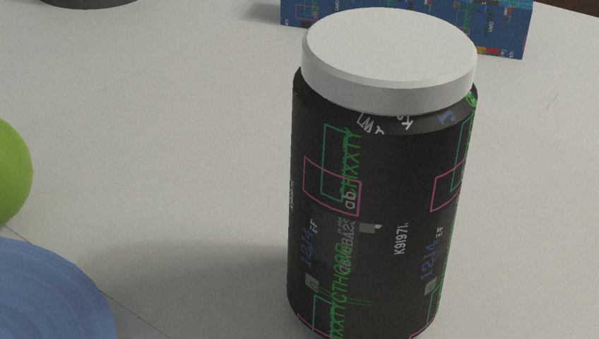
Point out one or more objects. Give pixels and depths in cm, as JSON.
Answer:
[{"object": "jar", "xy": [376, 169], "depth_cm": 30.2}]

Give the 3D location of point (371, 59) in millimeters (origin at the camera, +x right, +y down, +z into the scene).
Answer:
(27, -42, 298)

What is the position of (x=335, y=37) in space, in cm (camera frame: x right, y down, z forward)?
(1.5, -5.3, 31.2)

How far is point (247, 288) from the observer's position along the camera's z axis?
0.397 metres

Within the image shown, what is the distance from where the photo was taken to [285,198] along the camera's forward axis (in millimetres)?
459

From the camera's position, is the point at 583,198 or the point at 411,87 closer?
the point at 411,87

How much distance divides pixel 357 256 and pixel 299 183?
3.9 cm

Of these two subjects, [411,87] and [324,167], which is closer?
[411,87]

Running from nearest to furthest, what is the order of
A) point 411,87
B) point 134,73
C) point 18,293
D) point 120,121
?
1. point 411,87
2. point 18,293
3. point 120,121
4. point 134,73

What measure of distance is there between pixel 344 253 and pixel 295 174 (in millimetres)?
39

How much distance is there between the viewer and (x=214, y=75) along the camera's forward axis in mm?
579

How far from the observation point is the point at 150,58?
1.967 feet

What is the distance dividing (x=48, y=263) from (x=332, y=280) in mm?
141

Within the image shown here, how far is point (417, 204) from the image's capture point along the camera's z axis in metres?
0.314

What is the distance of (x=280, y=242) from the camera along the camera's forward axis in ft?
1.400

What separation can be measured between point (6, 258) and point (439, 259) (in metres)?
0.209

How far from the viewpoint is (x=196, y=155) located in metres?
0.492

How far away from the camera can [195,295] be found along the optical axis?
1.284ft
